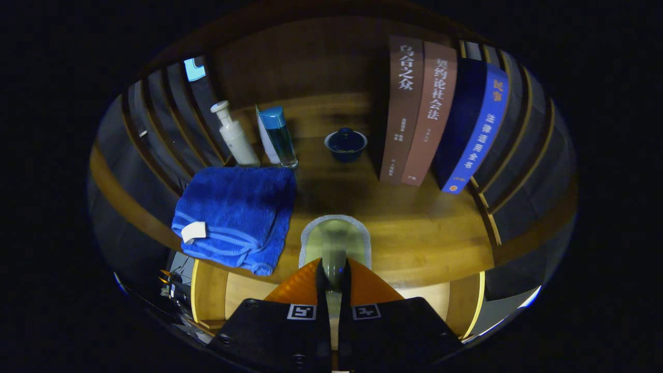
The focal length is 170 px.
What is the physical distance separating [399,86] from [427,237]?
230mm

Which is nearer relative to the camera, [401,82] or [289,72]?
[401,82]

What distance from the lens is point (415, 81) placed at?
129 mm

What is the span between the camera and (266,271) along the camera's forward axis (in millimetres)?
180

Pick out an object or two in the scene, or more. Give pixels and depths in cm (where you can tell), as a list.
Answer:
- white pump bottle [235, 137]: 25.5 cm
- blue-capped bottle [279, 137]: 26.0 cm
- folded blue towel [235, 213]: 19.1 cm
- wooden countertop [424, 228]: 22.4 cm
- pulled-out drawer [243, 292]
- dark blue lidded cup [345, 143]: 29.8 cm

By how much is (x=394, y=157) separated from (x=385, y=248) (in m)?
0.149

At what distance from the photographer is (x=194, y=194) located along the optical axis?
0.640ft

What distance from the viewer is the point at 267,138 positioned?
0.899ft

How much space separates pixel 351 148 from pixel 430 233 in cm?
21.0

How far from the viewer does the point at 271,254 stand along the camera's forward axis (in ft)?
0.641

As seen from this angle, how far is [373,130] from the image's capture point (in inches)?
14.31

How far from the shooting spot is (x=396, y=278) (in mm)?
183

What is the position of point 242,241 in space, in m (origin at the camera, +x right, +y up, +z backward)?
(-0.115, -0.068, -0.180)

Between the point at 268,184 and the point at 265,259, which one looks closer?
the point at 265,259

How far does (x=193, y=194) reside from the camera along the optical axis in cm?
19.4

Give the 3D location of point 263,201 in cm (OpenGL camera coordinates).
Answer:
(-9.2, -1.2, -20.6)

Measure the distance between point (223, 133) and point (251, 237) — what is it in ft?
0.724
